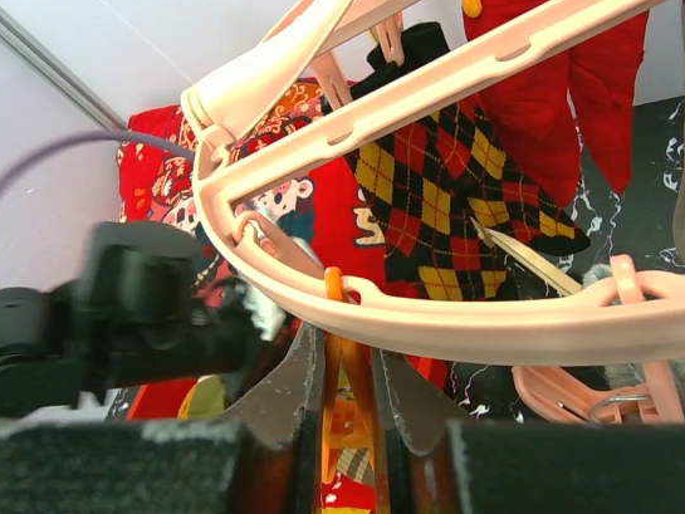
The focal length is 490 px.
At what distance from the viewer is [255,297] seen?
402mm

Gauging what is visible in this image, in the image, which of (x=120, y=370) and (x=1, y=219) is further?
(x=1, y=219)

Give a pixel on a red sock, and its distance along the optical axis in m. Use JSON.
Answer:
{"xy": [536, 107], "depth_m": 0.378}

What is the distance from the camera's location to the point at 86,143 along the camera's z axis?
2.976 feet

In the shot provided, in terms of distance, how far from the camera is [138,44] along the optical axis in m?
0.767

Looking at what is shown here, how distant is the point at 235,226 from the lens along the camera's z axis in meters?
0.169

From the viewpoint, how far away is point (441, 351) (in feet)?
0.350

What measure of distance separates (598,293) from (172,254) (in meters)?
0.282

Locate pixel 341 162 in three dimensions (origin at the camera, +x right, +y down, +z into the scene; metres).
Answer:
(-0.001, -0.115, 0.608)

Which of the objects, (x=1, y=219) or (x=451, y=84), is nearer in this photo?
(x=451, y=84)

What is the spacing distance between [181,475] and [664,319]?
0.277ft

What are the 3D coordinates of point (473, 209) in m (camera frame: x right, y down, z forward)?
(0.121, -0.044, 0.453)

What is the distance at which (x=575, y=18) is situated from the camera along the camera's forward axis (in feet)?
0.480

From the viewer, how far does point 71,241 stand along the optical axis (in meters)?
0.876

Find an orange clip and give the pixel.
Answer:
[356,400]

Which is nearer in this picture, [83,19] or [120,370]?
[120,370]

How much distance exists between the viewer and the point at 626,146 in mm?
405

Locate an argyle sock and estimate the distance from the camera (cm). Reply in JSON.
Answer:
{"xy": [455, 192], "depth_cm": 42.0}

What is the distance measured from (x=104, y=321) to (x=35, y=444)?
1.079 ft

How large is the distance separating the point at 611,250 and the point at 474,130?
0.818 feet
